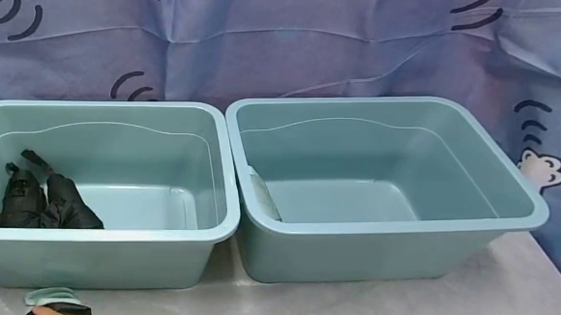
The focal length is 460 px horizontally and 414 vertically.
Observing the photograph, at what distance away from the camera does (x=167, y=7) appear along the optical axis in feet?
1.68

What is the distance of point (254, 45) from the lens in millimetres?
616

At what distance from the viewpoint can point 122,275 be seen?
0.56m

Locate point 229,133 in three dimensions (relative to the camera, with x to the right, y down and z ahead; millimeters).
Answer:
(-60, -32, 569)

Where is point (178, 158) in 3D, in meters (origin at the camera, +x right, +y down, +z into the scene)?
(-0.144, 0.002, 0.659)

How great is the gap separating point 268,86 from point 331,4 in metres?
0.14

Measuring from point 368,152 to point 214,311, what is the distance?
36.8 centimetres

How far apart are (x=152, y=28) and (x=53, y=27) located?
4.88 inches

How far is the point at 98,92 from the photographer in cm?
61.3

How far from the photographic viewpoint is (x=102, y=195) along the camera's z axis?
0.67 m

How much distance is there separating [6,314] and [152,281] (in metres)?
0.18

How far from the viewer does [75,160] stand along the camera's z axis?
0.63 metres

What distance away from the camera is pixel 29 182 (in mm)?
602

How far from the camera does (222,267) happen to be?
63.0cm

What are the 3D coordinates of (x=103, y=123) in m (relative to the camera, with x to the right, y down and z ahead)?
(-0.236, -0.051, 0.594)

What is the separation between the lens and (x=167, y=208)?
2.228 feet

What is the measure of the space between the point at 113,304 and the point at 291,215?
31.8 centimetres
